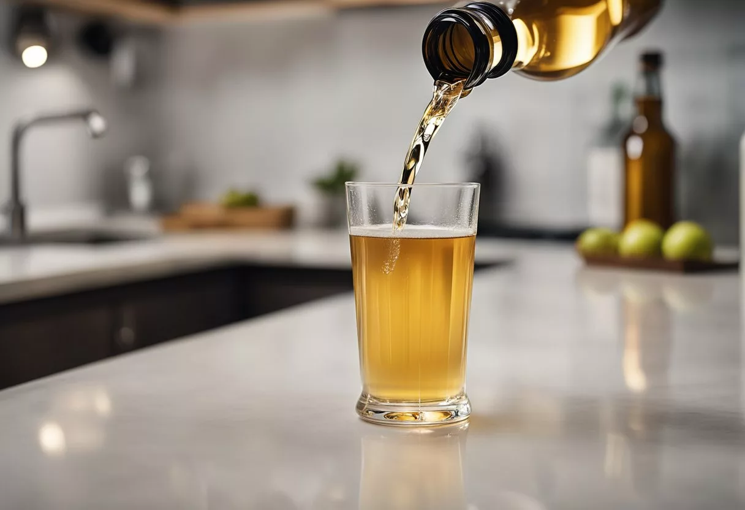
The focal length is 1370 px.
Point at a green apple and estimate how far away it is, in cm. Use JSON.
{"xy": [687, 242], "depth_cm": 159.6}
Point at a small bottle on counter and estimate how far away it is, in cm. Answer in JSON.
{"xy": [649, 151], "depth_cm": 177.6}
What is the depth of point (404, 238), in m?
0.97
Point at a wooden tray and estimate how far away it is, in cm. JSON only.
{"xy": [660, 264], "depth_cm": 160.7}
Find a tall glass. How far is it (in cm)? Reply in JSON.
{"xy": [413, 301], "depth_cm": 97.0}
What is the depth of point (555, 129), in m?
2.18
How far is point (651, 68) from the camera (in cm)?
174.6
